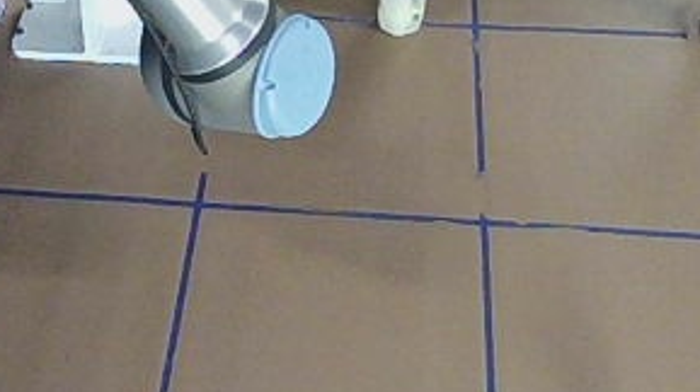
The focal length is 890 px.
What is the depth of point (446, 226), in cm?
123.1
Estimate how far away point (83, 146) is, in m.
1.313
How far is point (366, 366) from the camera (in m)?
1.108
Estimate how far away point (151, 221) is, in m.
1.233
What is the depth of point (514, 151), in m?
1.311
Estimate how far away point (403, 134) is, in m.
1.329
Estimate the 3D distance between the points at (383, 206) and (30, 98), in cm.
57.1
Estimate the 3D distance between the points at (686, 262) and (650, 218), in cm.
8.1
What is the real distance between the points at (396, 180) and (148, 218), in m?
0.352
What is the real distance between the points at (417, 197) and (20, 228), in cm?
55.2
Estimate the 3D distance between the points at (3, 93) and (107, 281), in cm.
39.6
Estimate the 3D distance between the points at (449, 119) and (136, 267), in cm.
51.4
